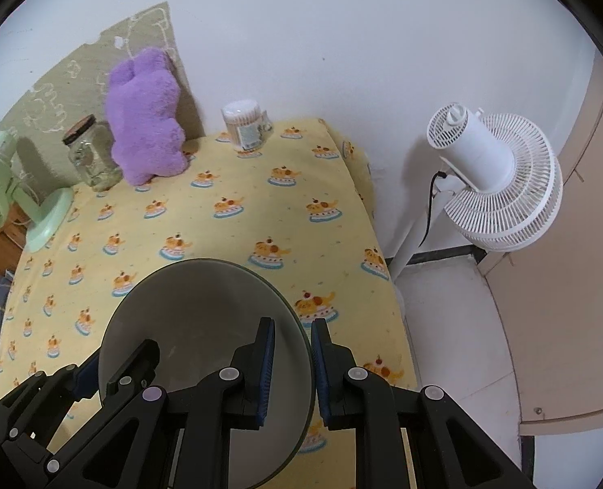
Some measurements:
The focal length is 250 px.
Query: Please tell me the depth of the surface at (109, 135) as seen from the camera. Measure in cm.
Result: About 32.0 centimetres.
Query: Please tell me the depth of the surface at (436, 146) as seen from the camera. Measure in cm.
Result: About 33.4 centimetres.
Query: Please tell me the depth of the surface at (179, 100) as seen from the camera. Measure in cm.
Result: About 34.7 centimetres.
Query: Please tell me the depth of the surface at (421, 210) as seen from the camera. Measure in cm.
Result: About 70.8 centimetres.
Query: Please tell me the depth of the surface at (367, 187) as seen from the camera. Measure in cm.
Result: About 51.9 centimetres.
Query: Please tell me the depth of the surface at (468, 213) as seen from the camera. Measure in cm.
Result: About 39.0 centimetres.
